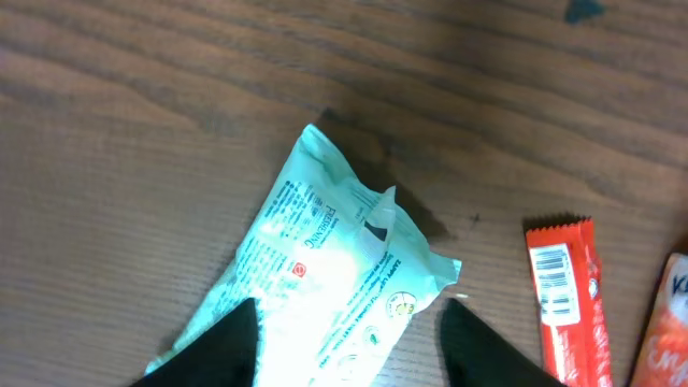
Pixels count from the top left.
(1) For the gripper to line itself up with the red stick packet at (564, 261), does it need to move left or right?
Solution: right
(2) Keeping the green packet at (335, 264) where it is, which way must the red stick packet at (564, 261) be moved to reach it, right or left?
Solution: left
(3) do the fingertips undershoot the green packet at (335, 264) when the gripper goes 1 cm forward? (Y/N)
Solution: Y
